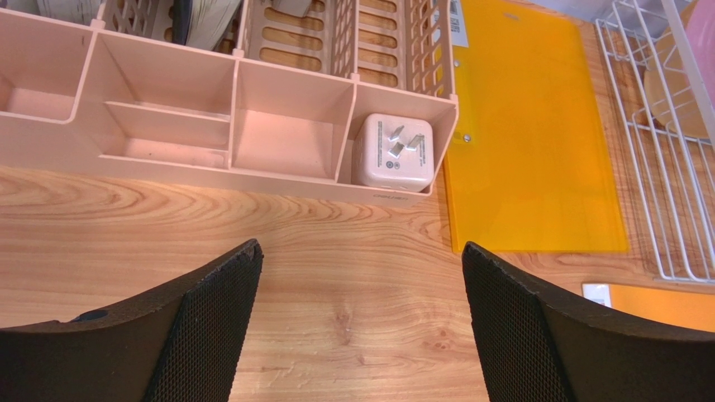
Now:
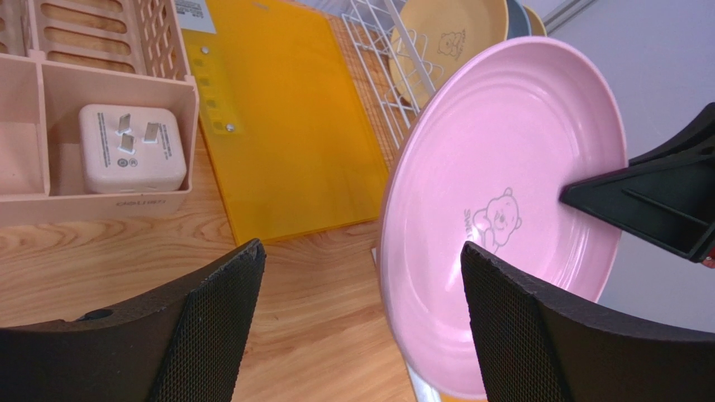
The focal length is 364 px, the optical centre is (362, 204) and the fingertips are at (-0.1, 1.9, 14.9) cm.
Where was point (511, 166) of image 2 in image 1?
out of view
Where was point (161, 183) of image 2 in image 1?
[412, 185]
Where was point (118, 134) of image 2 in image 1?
[389, 140]
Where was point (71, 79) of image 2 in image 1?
[367, 94]
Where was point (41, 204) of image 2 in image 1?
[329, 187]
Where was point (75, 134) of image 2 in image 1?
[355, 134]
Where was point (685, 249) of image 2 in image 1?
out of view
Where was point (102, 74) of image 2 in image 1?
[389, 91]
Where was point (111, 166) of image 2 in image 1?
[381, 166]
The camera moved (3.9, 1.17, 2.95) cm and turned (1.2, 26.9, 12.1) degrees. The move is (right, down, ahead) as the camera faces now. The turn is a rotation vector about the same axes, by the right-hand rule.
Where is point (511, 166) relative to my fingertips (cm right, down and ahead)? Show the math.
In image 1: out of view, so can't triangulate
Depth by eye: about 21.7 cm
Right of the camera = (x - centre x) * depth / focal length = (511 - 362) * 21.7 / 364 = 8.9 cm
Down from the camera = (y - centre y) * depth / focal length = (166 - 204) * 21.7 / 364 = -2.3 cm
Offset = (right, down, depth) - fingertips = (8.9, -2.3, 21.7) - (-0.1, 1.9, 14.9) = (9.0, -4.2, 6.8) cm
Between the fingers? no
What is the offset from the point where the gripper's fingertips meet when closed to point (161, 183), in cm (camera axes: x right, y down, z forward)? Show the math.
In image 1: (412, 185)
Lens distortion: small
Corrected for the turn = (412, 185) rotated by (-1.2, -26.9, -12.1) degrees = (233, 200)
Disparity in x = 233 - 161 = 72 px
Pixels from centre = 233 - 362 = -129 px
Depth = (focal length * move right - pixels from centre * move ahead) / disparity = (364 * 3.9 - (-129) * 2.95) / 72 = (1419.6 - (-380.55)) / 72 = 1800.15 / 72 = 25.0 cm
Right of the camera = (x - centre x) * depth / focal length = (161 - 362) * 25.0 / 364 = -13.8 cm
Down from the camera = (y - centre y) * depth / focal length = (183 - 204) * 25.0 / 364 = -1.4 cm
Offset = (right, down, depth) - fingertips = (-13.8, -1.4, 25.0) - (-0.1, 1.9, 14.9) = (-13.7, -3.3, 10.1) cm
Between the fingers? no
